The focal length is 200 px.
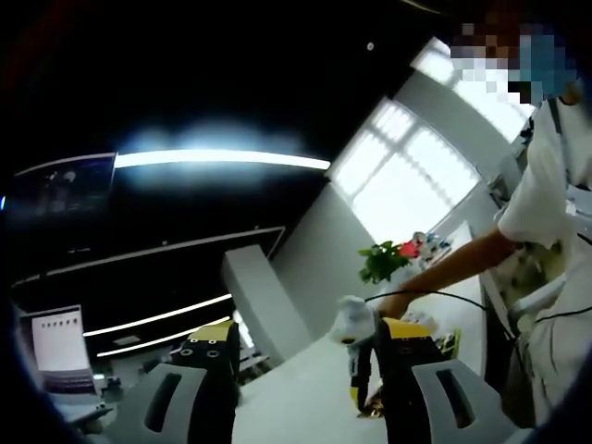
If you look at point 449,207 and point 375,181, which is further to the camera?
point 375,181

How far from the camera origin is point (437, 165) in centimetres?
193.7

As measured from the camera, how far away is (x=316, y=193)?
3313 millimetres

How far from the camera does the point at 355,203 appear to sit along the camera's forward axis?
291.7 centimetres

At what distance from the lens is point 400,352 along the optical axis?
0.208 ft

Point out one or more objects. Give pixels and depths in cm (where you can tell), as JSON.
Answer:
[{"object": "potted plant", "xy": [384, 262], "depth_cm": 115.8}, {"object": "light strip", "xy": [217, 159], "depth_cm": 166.3}, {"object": "cable", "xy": [472, 302]}]

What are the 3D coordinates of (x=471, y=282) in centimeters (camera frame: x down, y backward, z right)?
(13.2, -37.4, 44.4)

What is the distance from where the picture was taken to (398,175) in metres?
2.36

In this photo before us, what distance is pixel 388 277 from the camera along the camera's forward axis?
1.08 m

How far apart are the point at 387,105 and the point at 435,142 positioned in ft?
2.93

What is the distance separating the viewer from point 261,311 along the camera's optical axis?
281.2cm

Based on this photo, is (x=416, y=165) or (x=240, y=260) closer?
(x=416, y=165)

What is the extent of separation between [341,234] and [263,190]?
55.49 inches

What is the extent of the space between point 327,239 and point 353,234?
0.51 m

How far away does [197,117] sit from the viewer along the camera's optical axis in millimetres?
1523

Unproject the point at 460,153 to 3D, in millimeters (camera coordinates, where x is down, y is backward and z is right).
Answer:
(-967, -1664, 1859)

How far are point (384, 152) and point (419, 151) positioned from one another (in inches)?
20.57
